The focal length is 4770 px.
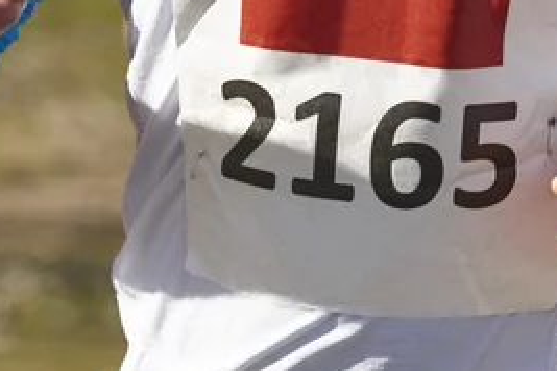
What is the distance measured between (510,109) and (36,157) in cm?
1170

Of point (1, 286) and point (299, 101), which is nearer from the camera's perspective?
point (299, 101)

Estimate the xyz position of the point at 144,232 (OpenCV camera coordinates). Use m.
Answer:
(-0.13, 0.04, 4.56)

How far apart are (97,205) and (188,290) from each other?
1036 cm

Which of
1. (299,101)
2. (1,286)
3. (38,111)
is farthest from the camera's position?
(38,111)

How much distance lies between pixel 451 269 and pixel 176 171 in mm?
321

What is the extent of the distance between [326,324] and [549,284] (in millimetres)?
206

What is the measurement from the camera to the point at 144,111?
450 centimetres

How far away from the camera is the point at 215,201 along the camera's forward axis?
4367 millimetres

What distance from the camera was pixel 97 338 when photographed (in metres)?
12.3

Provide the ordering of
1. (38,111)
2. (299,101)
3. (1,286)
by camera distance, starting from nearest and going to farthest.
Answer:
(299,101) → (1,286) → (38,111)

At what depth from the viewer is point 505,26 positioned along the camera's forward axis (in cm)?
418

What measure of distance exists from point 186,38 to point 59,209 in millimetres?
10401

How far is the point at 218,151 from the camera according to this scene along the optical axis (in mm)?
4328

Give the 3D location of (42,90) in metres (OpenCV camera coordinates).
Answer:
(-0.88, -0.35, 17.76)

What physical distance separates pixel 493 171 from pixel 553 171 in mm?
74

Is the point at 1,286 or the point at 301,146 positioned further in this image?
the point at 1,286

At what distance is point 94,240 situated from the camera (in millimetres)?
14017

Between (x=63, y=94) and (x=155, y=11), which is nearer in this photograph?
(x=155, y=11)

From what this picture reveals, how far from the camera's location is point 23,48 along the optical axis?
1935cm

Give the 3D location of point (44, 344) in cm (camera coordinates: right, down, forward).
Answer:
(-60, 41, 1221)

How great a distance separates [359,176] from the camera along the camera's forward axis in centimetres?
422

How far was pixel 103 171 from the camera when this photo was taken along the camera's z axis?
1560 cm
